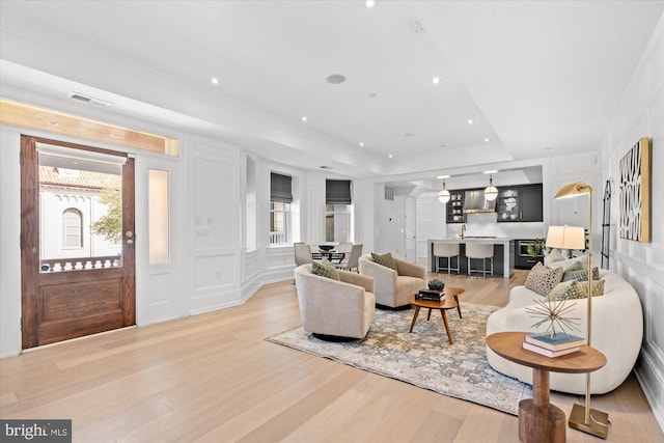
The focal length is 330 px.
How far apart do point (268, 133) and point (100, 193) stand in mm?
2464

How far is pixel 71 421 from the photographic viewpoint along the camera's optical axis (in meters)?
2.19

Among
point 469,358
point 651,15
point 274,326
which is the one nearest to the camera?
point 651,15

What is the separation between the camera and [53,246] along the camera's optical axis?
148 inches

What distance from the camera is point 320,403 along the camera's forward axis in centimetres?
241

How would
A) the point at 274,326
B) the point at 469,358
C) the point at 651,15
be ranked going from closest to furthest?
the point at 651,15 → the point at 469,358 → the point at 274,326

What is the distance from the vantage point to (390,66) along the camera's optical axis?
3.73 meters

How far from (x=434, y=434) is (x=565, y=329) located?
4.09 feet

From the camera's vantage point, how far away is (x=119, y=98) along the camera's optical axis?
3.62 metres

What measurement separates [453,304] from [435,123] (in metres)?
3.45

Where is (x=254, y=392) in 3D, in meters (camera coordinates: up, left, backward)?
(-1.31, 0.59, -2.56)

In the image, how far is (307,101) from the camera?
4.80 metres

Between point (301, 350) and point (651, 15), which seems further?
point (301, 350)

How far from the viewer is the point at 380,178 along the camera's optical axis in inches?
363

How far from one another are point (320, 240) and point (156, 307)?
4.57 metres

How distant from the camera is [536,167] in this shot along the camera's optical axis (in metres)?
7.61

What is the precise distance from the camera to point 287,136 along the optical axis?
19.0ft

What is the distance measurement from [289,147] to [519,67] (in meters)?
3.79

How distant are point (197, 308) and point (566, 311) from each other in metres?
4.54

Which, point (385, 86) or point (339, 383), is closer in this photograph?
point (339, 383)

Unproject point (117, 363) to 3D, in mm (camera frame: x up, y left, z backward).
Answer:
(-1336, 2014, -3143)

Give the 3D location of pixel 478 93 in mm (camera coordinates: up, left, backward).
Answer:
(1389, -1598, -3639)

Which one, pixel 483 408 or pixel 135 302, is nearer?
pixel 483 408
